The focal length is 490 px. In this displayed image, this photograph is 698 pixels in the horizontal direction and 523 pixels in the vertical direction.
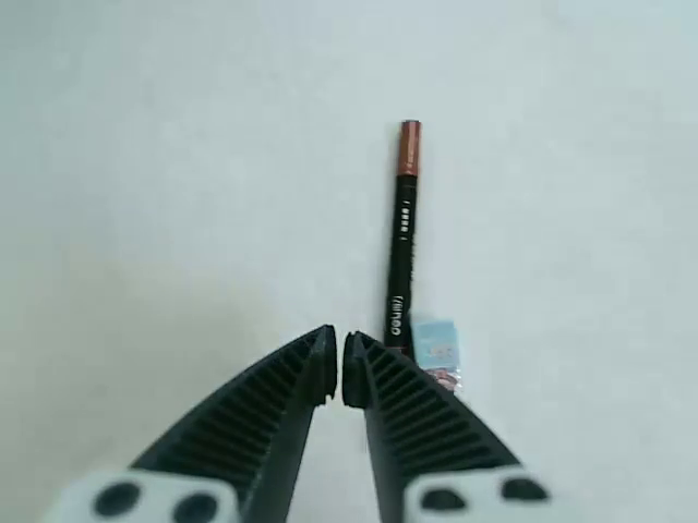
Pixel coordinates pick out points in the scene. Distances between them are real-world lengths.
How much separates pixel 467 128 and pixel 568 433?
133mm

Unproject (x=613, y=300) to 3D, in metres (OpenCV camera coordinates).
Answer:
(0.104, 0.016, 0.202)

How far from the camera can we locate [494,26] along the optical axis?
22.2 centimetres

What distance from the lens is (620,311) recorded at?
201 mm

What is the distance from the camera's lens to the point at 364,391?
0.12 meters

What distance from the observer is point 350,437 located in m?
0.20

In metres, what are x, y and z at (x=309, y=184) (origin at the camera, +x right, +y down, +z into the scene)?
(-0.022, -0.034, 0.216)

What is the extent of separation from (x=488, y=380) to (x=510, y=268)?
0.05 meters

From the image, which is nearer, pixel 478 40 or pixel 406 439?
pixel 406 439

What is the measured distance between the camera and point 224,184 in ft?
0.72

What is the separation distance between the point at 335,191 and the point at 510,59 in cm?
9.8

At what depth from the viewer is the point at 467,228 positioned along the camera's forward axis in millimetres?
210

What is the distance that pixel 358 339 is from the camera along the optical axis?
132 millimetres

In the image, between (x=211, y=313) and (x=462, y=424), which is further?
(x=211, y=313)

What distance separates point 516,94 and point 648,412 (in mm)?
142

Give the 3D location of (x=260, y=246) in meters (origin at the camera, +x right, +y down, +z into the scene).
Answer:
(-0.043, -0.007, 0.213)

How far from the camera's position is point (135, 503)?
2.98 inches

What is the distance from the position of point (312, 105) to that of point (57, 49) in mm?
126

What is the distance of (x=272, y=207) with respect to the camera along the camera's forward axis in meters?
0.22

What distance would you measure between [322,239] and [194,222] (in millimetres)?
57

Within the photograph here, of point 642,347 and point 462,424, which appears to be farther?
point 642,347
